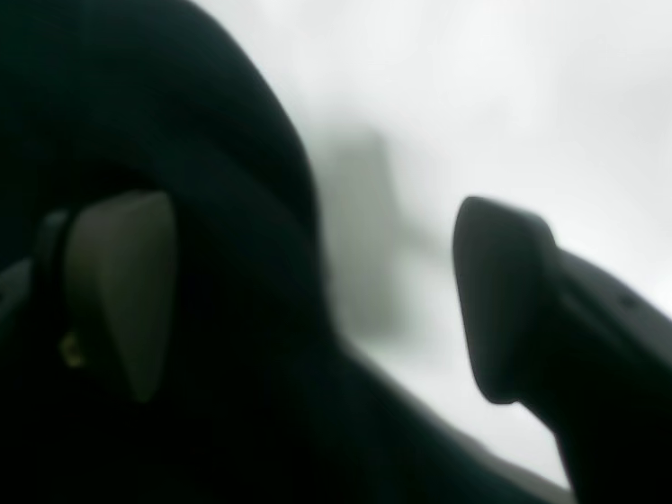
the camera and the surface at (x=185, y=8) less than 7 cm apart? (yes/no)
No.

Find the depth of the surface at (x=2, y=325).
6.7 cm.

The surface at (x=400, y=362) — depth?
16.3 cm.

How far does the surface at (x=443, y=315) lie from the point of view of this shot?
15.8 cm.

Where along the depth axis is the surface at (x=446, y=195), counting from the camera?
15.0 cm.

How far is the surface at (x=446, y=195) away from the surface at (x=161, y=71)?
8.8 cm.

